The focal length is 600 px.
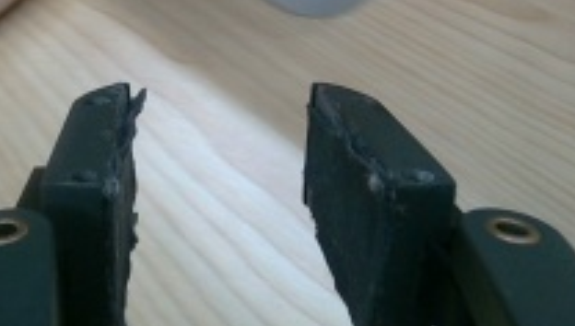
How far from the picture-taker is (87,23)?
23.1 cm

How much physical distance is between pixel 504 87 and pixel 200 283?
0.118 m

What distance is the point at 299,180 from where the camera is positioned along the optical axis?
0.199 m

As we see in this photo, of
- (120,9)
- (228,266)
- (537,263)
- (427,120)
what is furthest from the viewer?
(120,9)

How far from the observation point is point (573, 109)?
20.8 cm

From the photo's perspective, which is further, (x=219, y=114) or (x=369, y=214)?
(x=219, y=114)

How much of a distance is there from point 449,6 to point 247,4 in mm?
74

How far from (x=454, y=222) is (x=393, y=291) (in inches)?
0.48

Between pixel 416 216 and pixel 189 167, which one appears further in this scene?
pixel 189 167

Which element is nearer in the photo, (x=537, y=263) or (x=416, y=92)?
(x=537, y=263)

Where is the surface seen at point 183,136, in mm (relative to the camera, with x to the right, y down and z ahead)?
(-36, -9, 207)

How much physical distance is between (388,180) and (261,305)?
111 millimetres

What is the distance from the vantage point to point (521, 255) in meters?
0.074

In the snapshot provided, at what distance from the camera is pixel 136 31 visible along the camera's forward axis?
0.750ft

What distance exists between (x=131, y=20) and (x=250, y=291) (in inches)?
4.63

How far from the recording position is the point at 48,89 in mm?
217

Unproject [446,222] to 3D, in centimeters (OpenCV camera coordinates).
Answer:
(1.9, 0.7, 8.1)

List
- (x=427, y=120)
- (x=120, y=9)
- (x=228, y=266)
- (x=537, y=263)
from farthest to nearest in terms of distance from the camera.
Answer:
(x=120, y=9) > (x=427, y=120) > (x=228, y=266) > (x=537, y=263)

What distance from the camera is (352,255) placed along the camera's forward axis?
0.300 ft

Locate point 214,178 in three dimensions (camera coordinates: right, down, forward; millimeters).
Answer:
(-25, 5, 200)

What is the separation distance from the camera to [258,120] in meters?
0.209

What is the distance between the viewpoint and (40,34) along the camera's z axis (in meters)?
0.229

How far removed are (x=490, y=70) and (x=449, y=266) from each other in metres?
0.149
